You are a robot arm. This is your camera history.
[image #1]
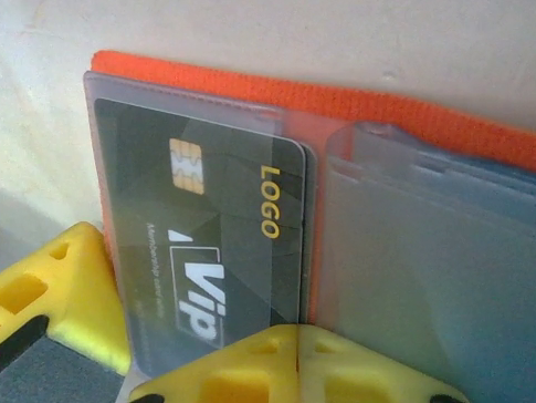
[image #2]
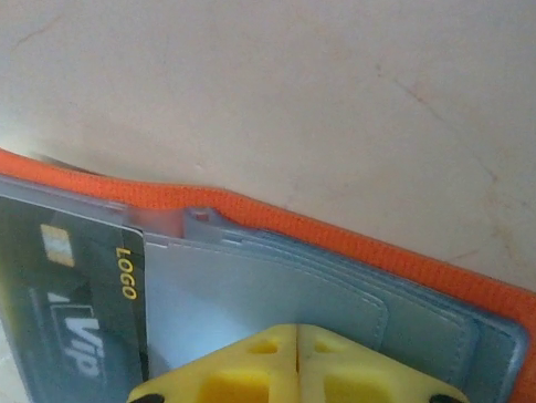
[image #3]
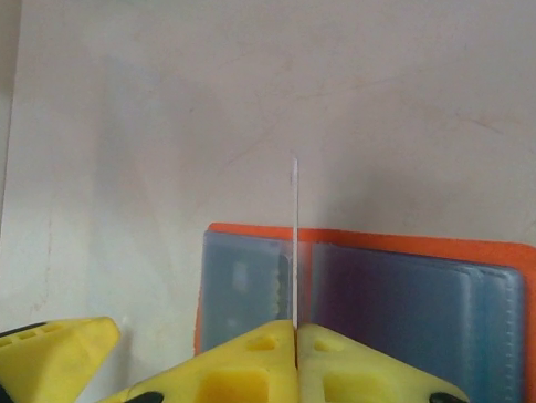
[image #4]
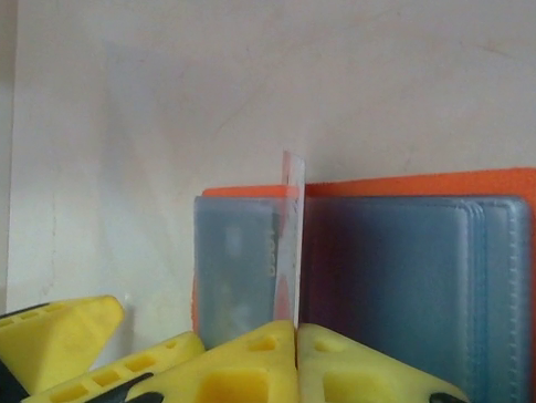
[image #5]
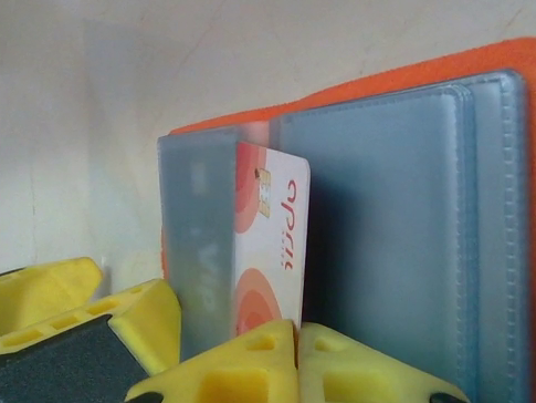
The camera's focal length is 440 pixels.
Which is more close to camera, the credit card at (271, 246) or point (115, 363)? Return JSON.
{"estimate": "credit card at (271, 246)"}
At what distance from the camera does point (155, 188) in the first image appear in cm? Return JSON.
{"estimate_cm": 9.8}
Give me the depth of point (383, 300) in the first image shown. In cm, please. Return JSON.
{"estimate_cm": 7.6}
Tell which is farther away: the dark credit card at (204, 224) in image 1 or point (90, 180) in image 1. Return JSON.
{"estimate": "point (90, 180) in image 1"}
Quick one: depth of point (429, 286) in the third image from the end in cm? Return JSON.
{"estimate_cm": 11.2}
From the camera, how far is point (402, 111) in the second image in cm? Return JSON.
{"estimate_cm": 7.1}
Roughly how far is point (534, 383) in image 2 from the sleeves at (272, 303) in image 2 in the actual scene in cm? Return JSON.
{"estimate_cm": 5.1}
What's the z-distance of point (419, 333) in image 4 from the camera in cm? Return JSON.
{"estimate_cm": 10.0}
